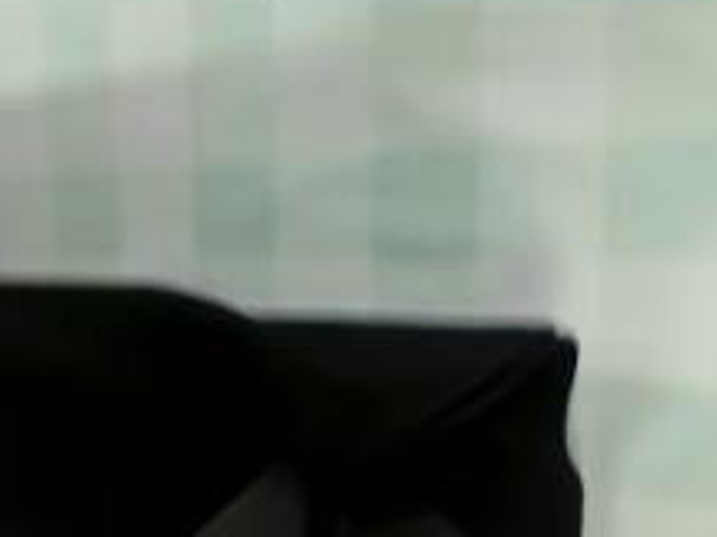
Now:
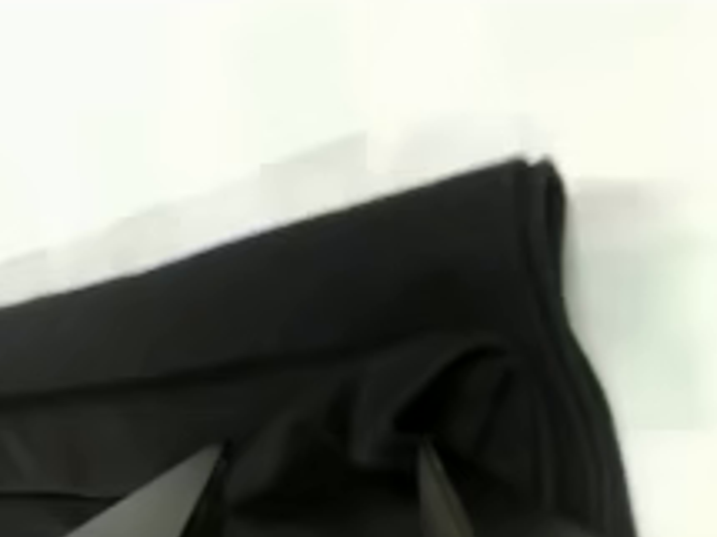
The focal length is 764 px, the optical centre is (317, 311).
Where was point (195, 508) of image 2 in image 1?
on the gripper
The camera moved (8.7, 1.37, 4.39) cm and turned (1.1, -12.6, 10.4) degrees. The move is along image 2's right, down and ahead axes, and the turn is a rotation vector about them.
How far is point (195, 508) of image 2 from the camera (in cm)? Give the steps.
Same point in image 1: it moves with the camera, so can't triangulate
Depth by eye ≈ 15.6 cm
